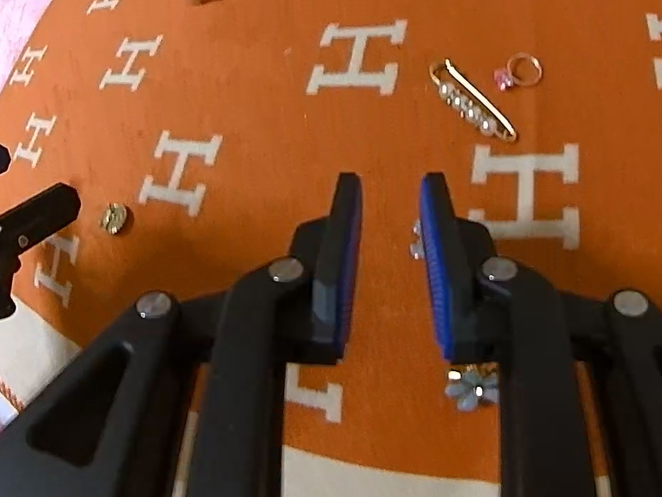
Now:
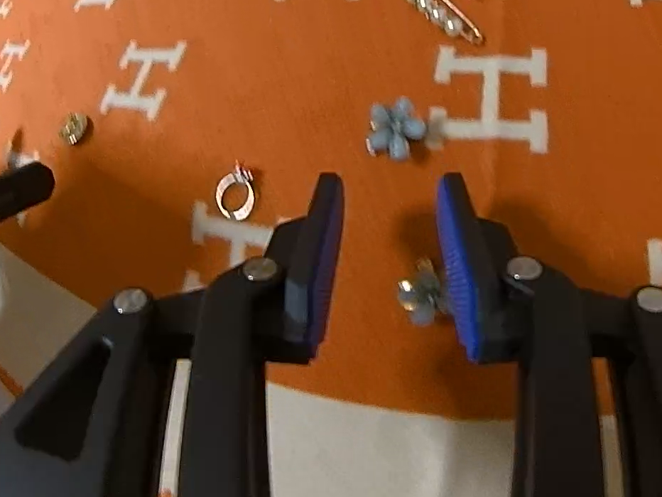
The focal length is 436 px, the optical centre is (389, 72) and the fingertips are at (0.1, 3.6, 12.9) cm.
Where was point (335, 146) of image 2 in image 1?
[379, 249]
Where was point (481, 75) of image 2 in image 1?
[516, 175]
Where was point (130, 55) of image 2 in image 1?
[164, 144]
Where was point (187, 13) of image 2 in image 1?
[218, 104]
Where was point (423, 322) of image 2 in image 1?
[469, 407]
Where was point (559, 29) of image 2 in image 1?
[589, 120]
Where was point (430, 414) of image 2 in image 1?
[475, 481]
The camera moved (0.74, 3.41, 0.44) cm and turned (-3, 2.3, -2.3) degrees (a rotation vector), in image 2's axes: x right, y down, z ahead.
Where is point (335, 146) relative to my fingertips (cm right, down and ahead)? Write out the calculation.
Same point in image 1: (379, 249)
Lens distortion: too large to triangulate
Depth by eye ≈ 16.6 cm
Right of the camera = (x − centre x) × depth / focal length = (335 − 389) × 16.6 / 436 = -2.1 cm
Down from the camera = (y − centre y) × depth / focal length = (146 − 72) × 16.6 / 436 = 2.8 cm
From the fingertips = (right, down, depth) − fingertips = (-2.1, 2.8, 16.6) − (0.1, 3.6, 12.9) = (-2.2, -0.8, 3.7) cm
If I closed now, would that point be between the fingertips? no
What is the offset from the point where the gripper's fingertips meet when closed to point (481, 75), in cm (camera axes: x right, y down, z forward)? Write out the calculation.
Same point in image 1: (516, 175)
Lens distortion: small
Corrected for the turn = (516, 175) rotated by (3, -2.3, 2.3) degrees = (492, 155)
Shift in y = 155 − 75 = 80 px
Pixels from centre = 155 − 72 = 83 px
Depth = (focal length × move down − pixels from centre × move ahead) / shift = (436 × 3.41 − 83 × 0.44) / 80 = (1486.76 − 36.52) / 80 = 1450.24 / 80 = 18.1 cm
Right of the camera = (x − centre x) × depth / focal length = (481 − 389) × 18.1 / 436 = 3.8 cm
Down from the camera = (y − centre y) × depth / focal length = (75 − 72) × 18.1 / 436 = 0.1 cm
From the fingertips = (right, down, depth) − fingertips = (3.8, 0.1, 18.1) − (0.1, 3.6, 12.9) = (3.7, -3.5, 5.2) cm
If I closed now, would that point be between the fingertips? no
